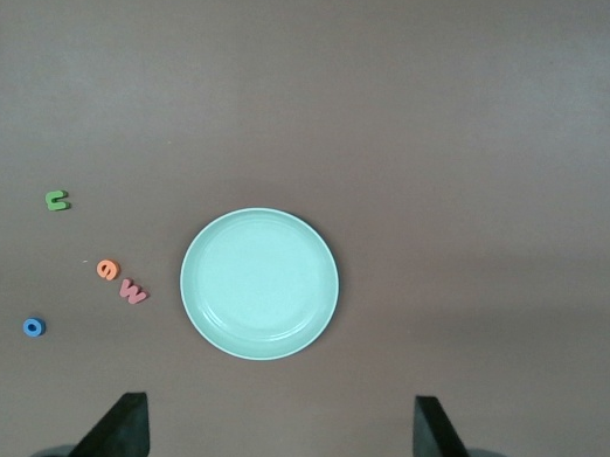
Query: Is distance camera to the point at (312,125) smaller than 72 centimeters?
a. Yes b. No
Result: a.
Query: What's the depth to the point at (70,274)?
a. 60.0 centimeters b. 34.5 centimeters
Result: a.
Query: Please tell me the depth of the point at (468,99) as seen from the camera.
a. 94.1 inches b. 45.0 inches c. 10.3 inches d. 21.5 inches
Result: d.
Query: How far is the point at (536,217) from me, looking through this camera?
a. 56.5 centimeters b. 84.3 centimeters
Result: a.
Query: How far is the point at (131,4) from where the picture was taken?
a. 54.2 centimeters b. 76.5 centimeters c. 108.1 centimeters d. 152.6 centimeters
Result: a.
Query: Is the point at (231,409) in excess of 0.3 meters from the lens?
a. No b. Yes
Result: b.
